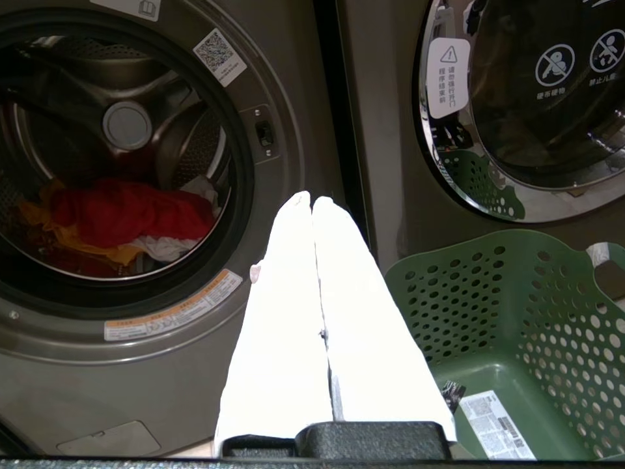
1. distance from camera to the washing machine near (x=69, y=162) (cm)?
98.3 cm
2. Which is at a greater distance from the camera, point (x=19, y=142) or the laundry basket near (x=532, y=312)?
Point (x=19, y=142)
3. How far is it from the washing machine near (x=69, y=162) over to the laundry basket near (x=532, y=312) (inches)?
40.9 in
